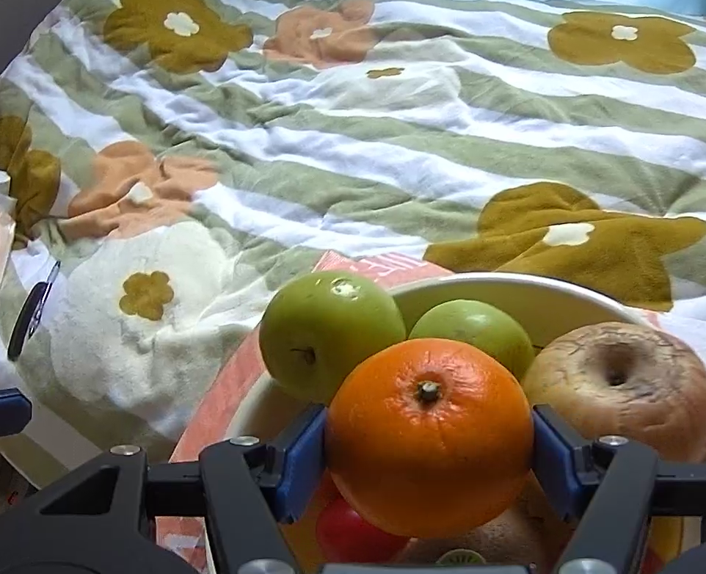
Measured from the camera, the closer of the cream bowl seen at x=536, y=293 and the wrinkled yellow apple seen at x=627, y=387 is the wrinkled yellow apple.
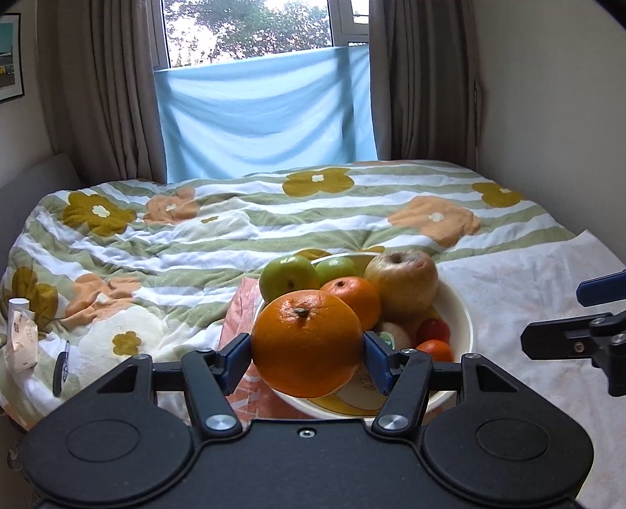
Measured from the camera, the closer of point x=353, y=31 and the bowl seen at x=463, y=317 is the bowl seen at x=463, y=317.
